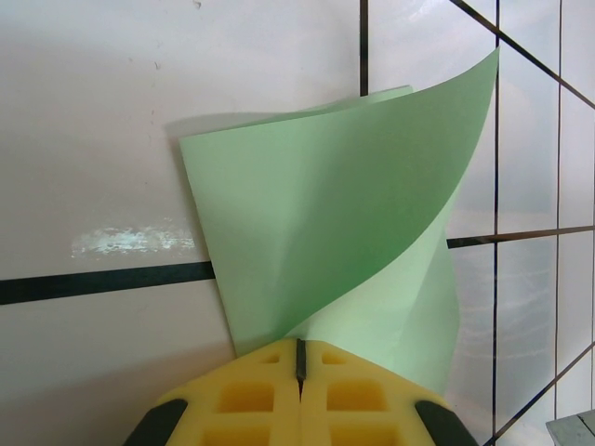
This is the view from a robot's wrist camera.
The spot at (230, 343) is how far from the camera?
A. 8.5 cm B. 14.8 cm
A

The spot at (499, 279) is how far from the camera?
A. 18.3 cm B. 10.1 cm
A

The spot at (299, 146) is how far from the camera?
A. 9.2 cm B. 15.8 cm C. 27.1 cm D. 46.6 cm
A

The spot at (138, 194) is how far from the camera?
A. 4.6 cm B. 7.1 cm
B

